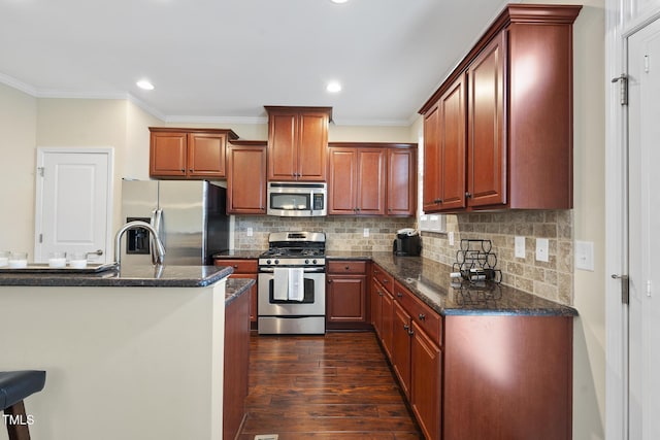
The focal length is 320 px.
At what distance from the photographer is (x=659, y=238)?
3.83 ft

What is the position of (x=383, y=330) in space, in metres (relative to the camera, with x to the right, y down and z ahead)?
(0.50, 1.04, 3.06)

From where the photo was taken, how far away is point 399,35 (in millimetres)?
2352

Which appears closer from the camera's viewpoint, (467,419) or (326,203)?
(467,419)

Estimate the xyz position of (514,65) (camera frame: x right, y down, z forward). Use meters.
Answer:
(0.86, -0.72, 1.51)

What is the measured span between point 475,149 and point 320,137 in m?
2.36

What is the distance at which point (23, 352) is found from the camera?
4.42 feet

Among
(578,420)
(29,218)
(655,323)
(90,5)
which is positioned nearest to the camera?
(655,323)

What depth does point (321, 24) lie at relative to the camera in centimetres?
224

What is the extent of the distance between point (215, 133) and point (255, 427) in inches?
127

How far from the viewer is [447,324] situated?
1497 mm

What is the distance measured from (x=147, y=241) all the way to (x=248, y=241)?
4.01 ft

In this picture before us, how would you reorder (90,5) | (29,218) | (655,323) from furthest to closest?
(29,218) → (90,5) → (655,323)

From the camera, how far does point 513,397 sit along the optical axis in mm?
1469

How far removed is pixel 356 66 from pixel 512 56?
5.16 feet

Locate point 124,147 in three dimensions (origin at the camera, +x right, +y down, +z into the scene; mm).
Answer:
(-2238, -785, 3518)

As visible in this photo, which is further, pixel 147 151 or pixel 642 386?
pixel 147 151

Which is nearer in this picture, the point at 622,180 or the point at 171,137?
the point at 622,180

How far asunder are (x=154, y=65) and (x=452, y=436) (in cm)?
350

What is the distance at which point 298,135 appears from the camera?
3893mm

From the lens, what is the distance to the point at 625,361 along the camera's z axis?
128cm

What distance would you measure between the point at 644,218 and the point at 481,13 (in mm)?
1616

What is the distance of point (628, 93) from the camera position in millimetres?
1282
